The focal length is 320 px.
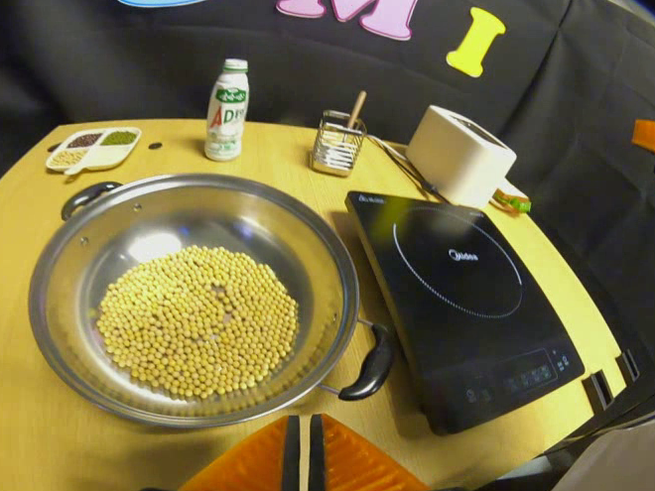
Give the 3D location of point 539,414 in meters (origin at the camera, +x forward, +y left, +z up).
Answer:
(0.272, -0.269, -0.223)

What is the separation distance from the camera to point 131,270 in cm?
27.7

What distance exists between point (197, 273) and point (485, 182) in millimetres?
528

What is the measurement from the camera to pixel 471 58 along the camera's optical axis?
2.393ft

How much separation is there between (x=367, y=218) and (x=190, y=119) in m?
0.526

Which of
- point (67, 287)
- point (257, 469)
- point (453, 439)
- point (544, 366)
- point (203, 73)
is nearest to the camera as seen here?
point (257, 469)

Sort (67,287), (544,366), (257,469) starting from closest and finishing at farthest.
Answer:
(257,469) → (67,287) → (544,366)

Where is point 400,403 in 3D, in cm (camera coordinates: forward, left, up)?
(25.9, -7.2, -16.6)

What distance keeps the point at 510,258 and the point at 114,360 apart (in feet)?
1.658

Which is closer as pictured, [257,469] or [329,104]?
[257,469]

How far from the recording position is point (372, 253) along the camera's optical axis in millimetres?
350

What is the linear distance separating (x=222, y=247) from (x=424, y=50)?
2.687 feet

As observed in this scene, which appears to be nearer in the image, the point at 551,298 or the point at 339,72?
the point at 551,298

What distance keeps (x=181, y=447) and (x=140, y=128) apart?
0.664 m

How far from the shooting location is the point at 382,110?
2.699 feet

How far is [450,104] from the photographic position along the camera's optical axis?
851 millimetres

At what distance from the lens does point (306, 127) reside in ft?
2.622

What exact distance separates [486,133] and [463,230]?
33.2cm

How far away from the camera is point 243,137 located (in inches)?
23.91

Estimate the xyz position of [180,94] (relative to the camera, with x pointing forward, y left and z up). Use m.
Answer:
(0.617, 0.336, 0.417)

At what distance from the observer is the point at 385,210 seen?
16.44 inches

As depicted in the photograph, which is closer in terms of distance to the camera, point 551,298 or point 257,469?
point 257,469

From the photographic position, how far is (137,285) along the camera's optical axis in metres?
0.268
